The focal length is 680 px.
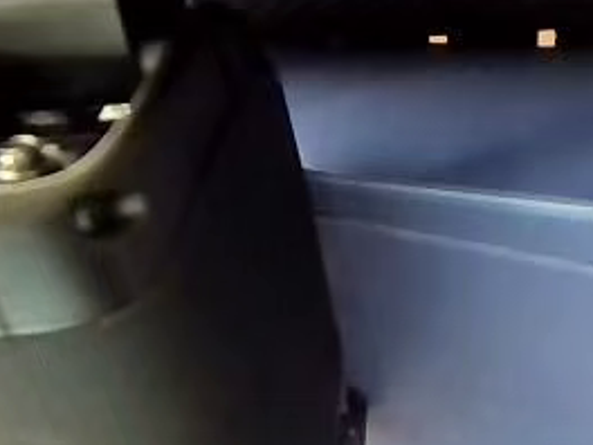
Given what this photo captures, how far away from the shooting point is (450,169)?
0.233 feet

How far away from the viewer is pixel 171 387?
0.060 m

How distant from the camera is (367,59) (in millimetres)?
93

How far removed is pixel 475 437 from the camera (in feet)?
0.297

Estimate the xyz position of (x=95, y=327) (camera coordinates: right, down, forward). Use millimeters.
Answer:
(-15, 8, 55)

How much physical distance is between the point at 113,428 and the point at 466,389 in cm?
4.4

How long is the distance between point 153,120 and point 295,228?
0.068 ft

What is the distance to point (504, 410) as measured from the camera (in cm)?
8.2

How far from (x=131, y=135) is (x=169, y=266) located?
0.035 ft

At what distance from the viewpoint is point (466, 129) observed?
0.075 metres

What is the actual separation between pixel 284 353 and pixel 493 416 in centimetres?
3.3

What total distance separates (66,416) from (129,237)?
0.062 ft

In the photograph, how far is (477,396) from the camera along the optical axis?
8.4 centimetres

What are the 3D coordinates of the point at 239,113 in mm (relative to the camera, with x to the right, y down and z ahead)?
(-5, -9, 59)

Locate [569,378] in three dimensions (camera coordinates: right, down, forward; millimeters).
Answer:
(30, 17, 72)

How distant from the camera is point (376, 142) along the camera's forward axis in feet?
0.262

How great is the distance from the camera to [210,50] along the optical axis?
0.056m
